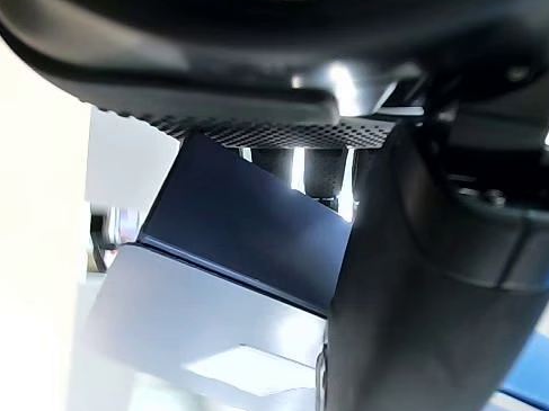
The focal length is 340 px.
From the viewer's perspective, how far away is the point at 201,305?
9.4cm

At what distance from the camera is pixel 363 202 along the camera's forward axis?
59 mm

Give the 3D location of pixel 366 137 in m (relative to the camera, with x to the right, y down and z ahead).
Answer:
(0.025, -0.018, 0.090)

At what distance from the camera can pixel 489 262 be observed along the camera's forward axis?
43mm

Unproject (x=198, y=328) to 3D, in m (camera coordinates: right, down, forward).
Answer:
(-0.023, 0.038, 0.102)

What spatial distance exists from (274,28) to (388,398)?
0.210 ft

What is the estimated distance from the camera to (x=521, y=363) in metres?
0.119

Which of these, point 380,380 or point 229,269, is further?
point 229,269

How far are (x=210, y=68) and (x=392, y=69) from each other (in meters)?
0.027

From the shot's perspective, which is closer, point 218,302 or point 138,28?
point 138,28

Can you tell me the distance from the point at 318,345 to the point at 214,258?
4.0cm

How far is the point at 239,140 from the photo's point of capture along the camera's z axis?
0.101m

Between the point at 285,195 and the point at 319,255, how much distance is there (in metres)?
0.021

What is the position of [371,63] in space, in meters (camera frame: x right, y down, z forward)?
(0.014, -0.020, 0.049)

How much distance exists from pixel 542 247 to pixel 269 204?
6.8 cm

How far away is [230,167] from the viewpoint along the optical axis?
97mm

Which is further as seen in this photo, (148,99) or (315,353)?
(315,353)

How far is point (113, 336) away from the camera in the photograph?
11.3 cm

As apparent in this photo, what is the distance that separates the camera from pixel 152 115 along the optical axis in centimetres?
6.8

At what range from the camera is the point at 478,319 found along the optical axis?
46mm
